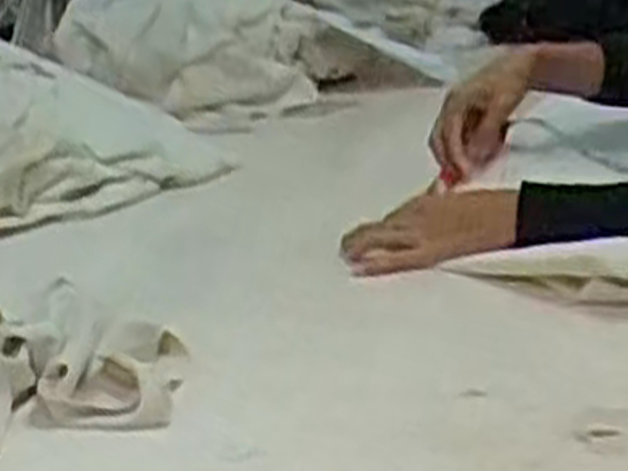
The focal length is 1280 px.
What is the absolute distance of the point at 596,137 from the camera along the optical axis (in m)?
1.220

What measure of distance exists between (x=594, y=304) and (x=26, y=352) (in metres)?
0.389

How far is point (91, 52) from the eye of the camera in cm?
173.4

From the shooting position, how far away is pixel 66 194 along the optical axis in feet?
4.120

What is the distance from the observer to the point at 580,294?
0.910m

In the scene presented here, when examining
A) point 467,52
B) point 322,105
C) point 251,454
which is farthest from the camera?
point 467,52

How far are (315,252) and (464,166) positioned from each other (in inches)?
6.30

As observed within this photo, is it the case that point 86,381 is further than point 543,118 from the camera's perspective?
No

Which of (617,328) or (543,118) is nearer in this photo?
(617,328)

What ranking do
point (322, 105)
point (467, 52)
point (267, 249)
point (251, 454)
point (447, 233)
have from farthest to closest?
point (467, 52)
point (322, 105)
point (267, 249)
point (447, 233)
point (251, 454)

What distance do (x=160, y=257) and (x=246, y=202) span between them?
7.00 inches

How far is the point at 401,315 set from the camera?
3.252 ft

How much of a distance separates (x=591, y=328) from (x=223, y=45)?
937mm

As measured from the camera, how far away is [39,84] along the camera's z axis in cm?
124.0

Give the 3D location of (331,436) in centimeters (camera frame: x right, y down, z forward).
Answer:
(1.0, 11.3, 72.5)

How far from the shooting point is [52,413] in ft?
2.588

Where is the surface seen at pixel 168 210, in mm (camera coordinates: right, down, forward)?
(-137, -24, 1207)

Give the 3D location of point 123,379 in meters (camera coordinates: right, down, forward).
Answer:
(-0.124, 0.094, 0.830)

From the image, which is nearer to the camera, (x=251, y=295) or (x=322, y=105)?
(x=251, y=295)

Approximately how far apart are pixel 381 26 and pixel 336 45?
0.122 m

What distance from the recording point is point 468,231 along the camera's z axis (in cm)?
102.8

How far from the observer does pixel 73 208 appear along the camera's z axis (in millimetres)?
1271

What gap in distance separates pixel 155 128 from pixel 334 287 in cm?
44.8
